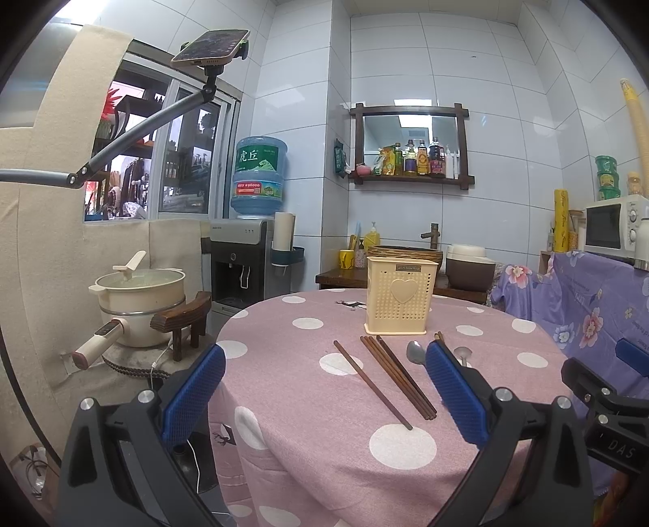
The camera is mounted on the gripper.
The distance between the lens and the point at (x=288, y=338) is 18.4 in.
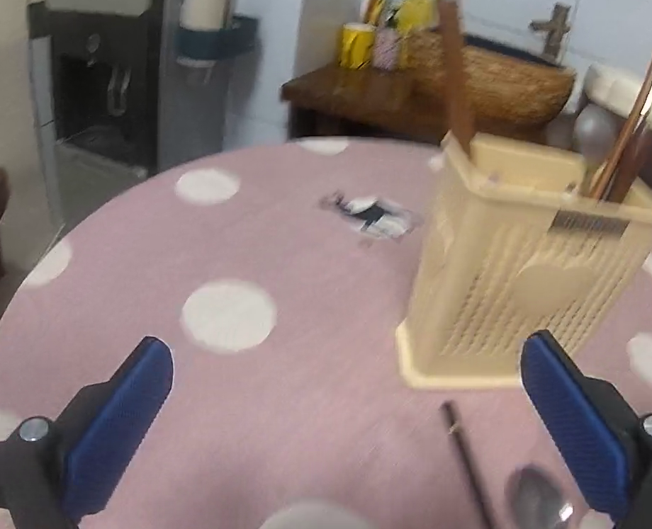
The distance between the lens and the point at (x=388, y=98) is 33.2 in.
